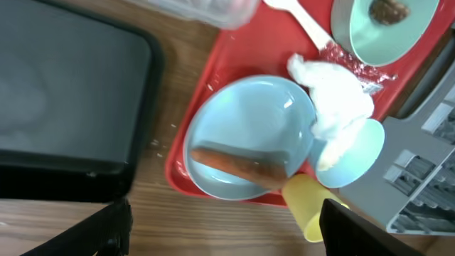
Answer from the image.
Operator: In this photo, which way must the black tray at pixel x=70, y=153 travel vertically to reach the red tray at pixel x=253, y=50: up or down?
Robot: Up.
Operator: State whether the gripper appears to the left or right of the black tray at pixel x=70, y=153 in the photo.
Robot: Right.
Operator: In relation to the black tray at pixel x=70, y=153, is the red tray at pixel x=253, y=50 right or left in the image?
Robot: Right.
